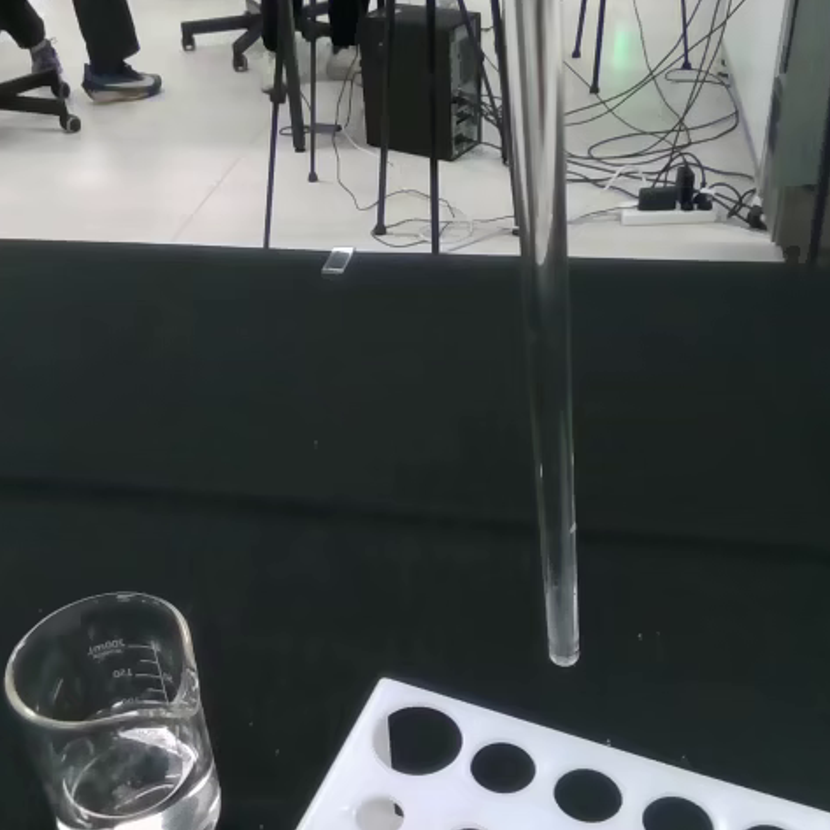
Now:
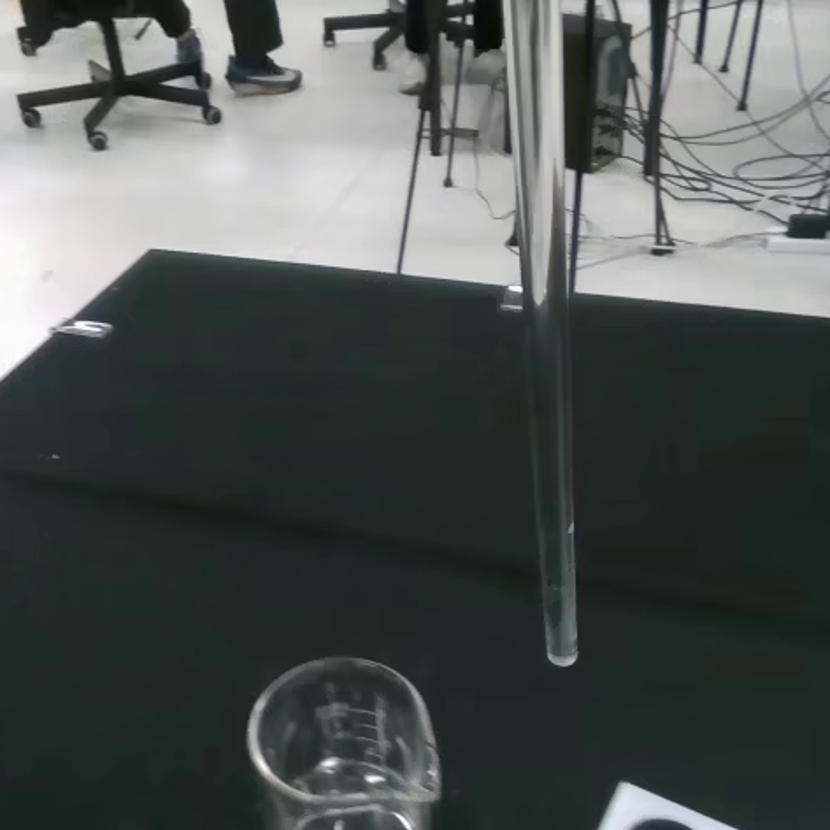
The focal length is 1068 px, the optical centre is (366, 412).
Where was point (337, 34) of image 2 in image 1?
[197, 37]
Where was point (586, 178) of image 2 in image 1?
[446, 165]
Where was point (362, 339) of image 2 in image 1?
[181, 310]
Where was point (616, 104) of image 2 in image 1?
[471, 92]
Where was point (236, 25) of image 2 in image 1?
[89, 33]
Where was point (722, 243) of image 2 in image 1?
[578, 220]
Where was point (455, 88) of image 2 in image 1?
[311, 85]
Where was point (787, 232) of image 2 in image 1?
[638, 205]
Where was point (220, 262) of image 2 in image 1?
[38, 246]
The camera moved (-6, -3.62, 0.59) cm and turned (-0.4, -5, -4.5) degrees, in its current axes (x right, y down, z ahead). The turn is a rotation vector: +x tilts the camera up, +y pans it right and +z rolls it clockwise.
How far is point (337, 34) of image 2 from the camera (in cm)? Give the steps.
In image 1: (197, 37)
Lens distortion: small
Without the rotation = (197, 37) rotated by (0.4, 5, 4.5) degrees = (321, 24)
Parallax in x = 321 - 337 = -16 px
Pixels from centre = 321 - 366 = -45 px
Depth = (focal length * move right - pixels from centre * move ahead) / parallax = (1068 * (-6) - (-45) * 0.59) / (-16) = (-6408 - (-26.55)) / (-16) = -6381.45 / (-16) = 398.8 cm
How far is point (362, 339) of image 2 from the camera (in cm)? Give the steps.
In image 1: (181, 310)
Lens distortion: small
Without the rotation = (181, 310) rotated by (0.4, 5, 4.5) degrees = (284, 293)
Parallax in x = 284 - 362 = -78 px
Pixels from centre = 284 - 366 = -82 px
Depth = (focal length * move right - pixels from centre * move ahead) / parallax = (1068 * (-6) - (-82) * 0.59) / (-78) = (-6408 - (-48.38)) / (-78) = -6359.62 / (-78) = 81.5 cm
